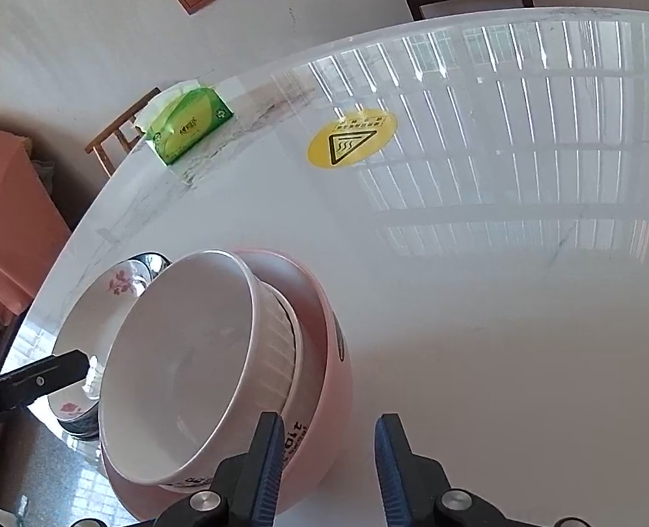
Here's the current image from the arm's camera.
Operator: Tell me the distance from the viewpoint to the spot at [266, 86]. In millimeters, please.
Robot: 612 mm
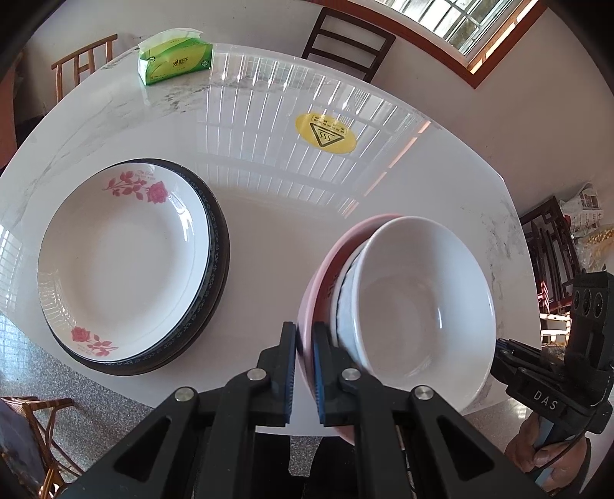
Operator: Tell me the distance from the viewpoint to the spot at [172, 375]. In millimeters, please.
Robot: 154 mm
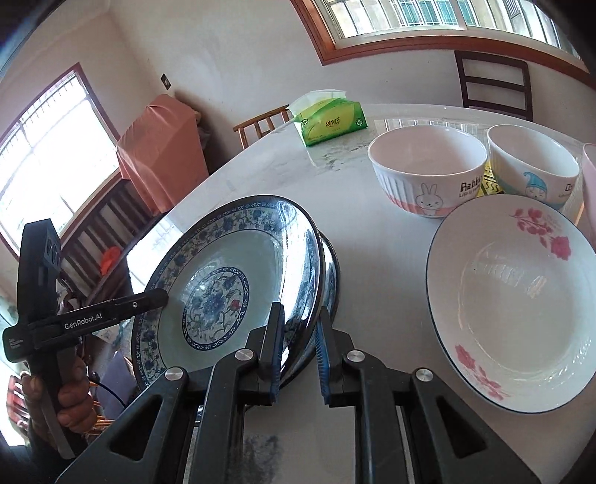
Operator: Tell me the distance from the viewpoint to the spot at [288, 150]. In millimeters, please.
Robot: 448 mm
